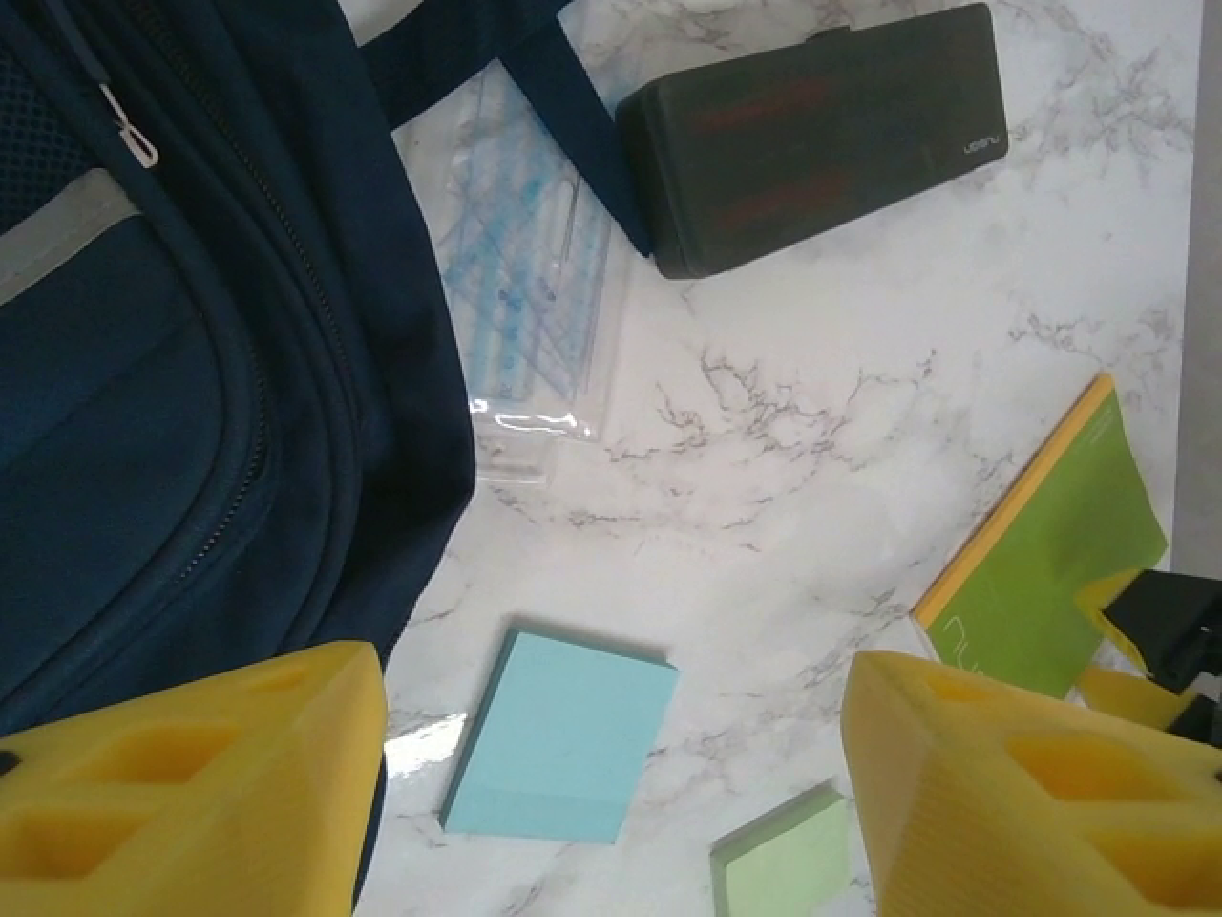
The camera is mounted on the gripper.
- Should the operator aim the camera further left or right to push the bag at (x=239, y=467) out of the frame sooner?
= right
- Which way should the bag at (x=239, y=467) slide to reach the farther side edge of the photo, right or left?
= right
